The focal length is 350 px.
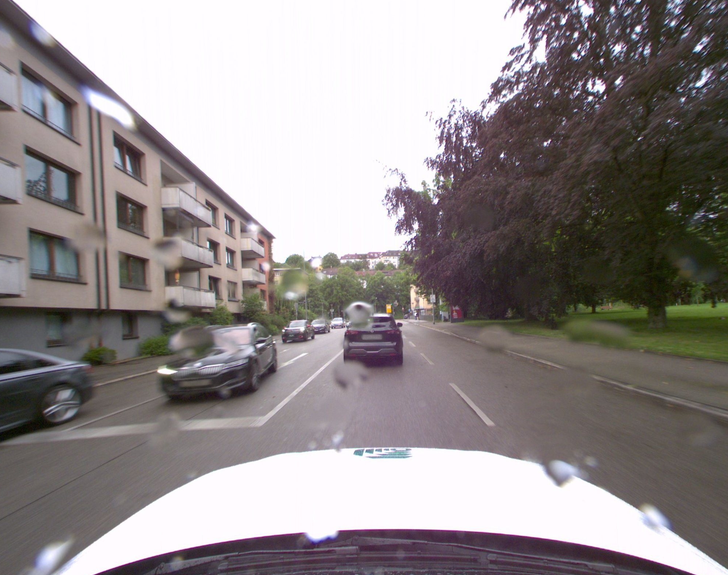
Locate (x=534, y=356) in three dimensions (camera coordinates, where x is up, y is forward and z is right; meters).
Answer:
(-2.20, 11.09, 5.51)

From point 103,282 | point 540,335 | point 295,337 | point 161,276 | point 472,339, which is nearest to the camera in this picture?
point 103,282

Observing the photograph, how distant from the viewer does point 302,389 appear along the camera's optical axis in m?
7.40

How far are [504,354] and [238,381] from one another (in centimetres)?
933

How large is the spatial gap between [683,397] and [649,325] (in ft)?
40.5

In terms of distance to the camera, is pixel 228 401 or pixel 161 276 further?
pixel 161 276

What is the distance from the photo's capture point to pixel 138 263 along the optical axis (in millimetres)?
18862

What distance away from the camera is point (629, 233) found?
51.0ft

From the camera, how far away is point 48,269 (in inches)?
532

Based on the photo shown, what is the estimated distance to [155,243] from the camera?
19.8 m

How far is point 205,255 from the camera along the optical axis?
2361cm

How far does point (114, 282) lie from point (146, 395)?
1045 cm

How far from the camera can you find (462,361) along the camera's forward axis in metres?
10.9

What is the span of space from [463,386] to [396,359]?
9.71 feet

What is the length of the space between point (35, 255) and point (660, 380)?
18.8 metres

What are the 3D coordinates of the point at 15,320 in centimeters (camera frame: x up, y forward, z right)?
(-111, 1210, -1142)

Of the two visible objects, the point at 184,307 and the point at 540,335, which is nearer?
the point at 540,335

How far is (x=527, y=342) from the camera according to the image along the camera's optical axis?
14875mm

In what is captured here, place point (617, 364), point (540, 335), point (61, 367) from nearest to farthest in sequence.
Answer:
1. point (61, 367)
2. point (617, 364)
3. point (540, 335)

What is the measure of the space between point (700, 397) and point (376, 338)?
6850 mm

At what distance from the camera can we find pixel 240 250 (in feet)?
109

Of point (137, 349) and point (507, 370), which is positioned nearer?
point (507, 370)

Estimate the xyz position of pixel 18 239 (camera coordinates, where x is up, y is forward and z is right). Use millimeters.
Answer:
(1505, 12148, -11173)
